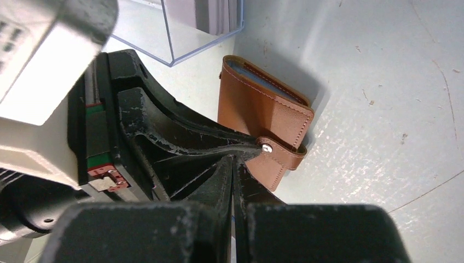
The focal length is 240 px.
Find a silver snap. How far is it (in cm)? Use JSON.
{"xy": [266, 147], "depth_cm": 18.5}
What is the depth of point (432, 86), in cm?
10.9
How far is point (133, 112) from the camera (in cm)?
9.0
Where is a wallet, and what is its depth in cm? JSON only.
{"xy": [265, 109], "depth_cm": 16.9}
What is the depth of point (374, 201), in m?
0.167
